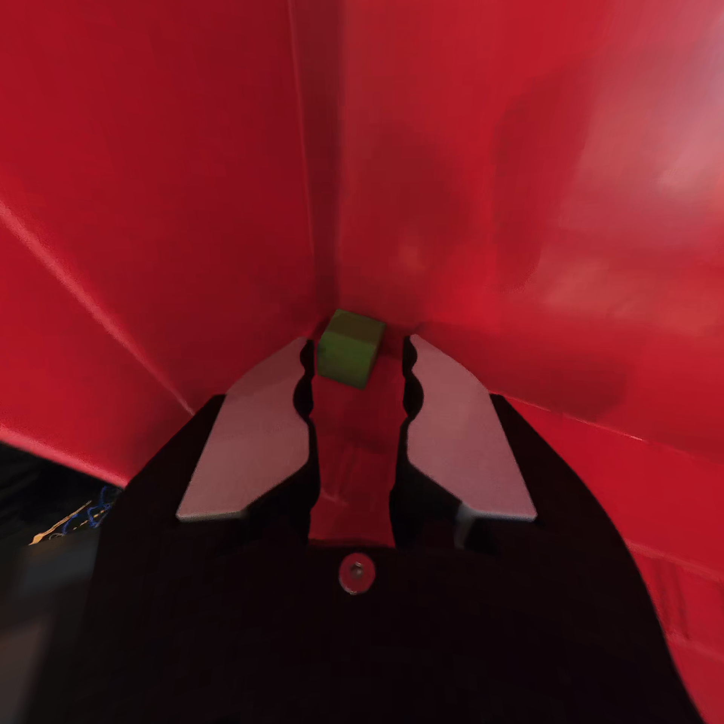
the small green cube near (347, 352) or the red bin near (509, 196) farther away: the small green cube
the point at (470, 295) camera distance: 11.9 centimetres
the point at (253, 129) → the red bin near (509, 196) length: 7.2 centimetres
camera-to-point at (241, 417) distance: 8.4 centimetres
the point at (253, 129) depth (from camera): 7.8 centimetres
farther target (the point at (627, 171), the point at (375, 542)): the point at (375, 542)
